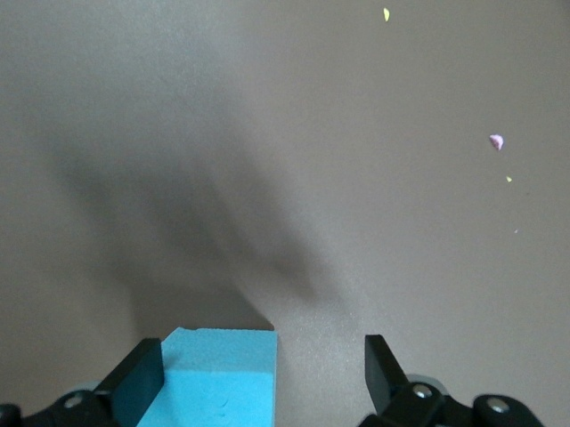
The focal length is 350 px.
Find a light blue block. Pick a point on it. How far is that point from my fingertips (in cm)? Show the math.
Where the fingertips would meet: at (264, 340), depth ≈ 16.4 cm
Light blue block: at (218, 369), depth ≈ 14.7 cm
Forward = object depth - fingertip depth = 14.7 - 16.4 = -1.7 cm
Right of the fingertips ≈ -1.8 cm
Down from the fingertips ≈ 0.7 cm
Straight-line distance = √(forward² + right² + down²) = √((-1.7)² + (-1.8)² + 0.7²) = 2.6 cm
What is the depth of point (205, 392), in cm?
14.4
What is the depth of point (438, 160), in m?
0.215
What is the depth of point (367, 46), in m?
0.213
